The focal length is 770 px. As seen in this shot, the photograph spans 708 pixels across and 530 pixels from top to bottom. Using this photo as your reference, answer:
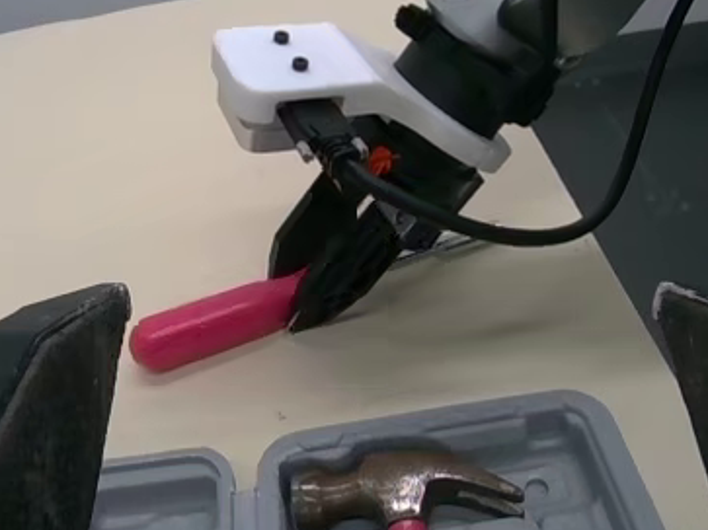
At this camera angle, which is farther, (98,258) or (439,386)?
(98,258)

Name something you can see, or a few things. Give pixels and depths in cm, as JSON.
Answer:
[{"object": "hammer", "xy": [404, 501], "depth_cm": 24.5}]

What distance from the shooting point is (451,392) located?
293 mm

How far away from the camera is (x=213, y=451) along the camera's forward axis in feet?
0.873

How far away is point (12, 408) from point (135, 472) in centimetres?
21.5

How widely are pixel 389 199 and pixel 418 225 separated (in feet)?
0.203

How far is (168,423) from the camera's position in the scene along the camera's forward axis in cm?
29.9

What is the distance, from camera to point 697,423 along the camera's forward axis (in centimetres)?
9.6

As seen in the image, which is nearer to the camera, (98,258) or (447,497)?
(447,497)

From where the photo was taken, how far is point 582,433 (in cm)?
25.5

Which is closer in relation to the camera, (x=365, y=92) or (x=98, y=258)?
(x=365, y=92)

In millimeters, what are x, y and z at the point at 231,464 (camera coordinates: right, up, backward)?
(-45, -73, -281)

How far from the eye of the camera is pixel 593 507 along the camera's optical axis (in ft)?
0.801

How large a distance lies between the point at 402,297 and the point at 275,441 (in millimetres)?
97

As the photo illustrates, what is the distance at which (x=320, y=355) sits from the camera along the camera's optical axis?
316mm

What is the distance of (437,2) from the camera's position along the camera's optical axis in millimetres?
269

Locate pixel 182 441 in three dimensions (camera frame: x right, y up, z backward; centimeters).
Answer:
(-6.5, -6.7, -29.2)

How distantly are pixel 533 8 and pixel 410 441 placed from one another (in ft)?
0.492
